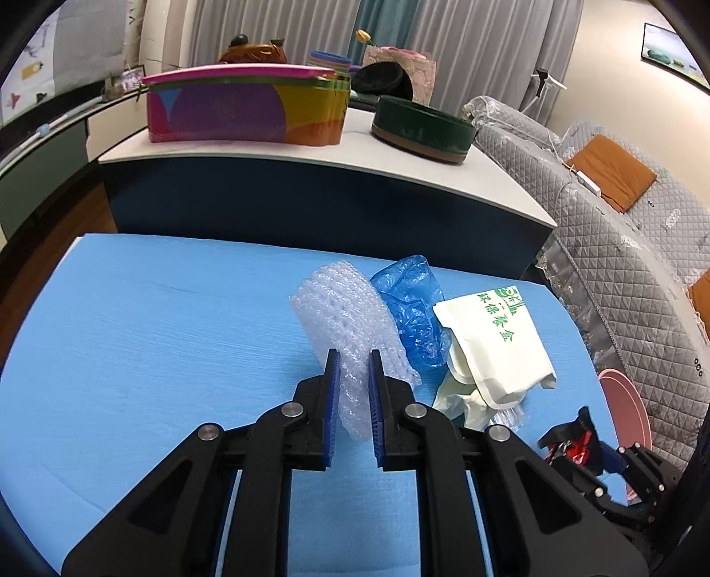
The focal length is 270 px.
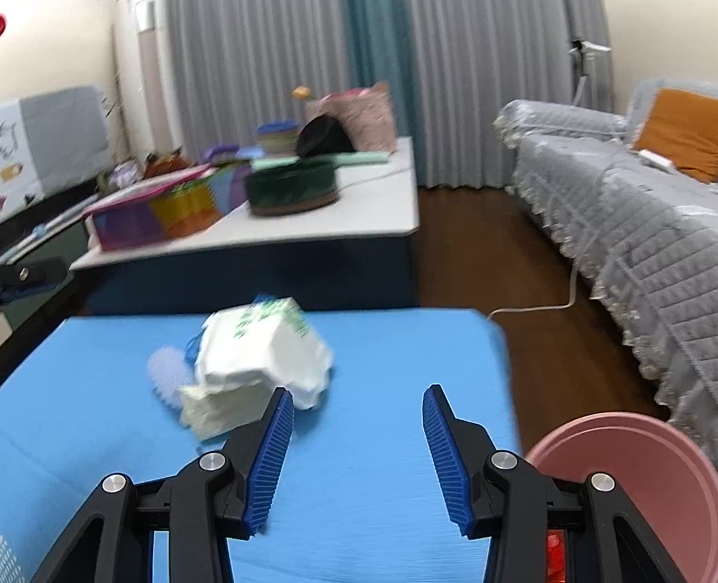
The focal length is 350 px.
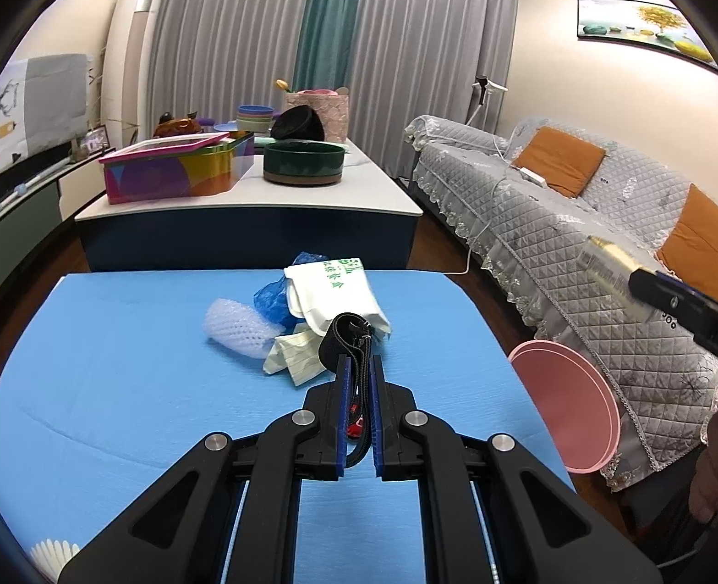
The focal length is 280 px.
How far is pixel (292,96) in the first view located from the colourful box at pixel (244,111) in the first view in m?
0.052

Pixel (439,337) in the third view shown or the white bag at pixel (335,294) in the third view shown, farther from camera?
pixel (439,337) in the third view shown

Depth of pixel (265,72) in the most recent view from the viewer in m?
1.512

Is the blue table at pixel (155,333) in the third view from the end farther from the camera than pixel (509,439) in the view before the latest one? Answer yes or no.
no

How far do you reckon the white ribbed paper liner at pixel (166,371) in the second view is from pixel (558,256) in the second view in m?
1.333

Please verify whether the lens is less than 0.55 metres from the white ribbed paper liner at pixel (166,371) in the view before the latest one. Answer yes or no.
yes

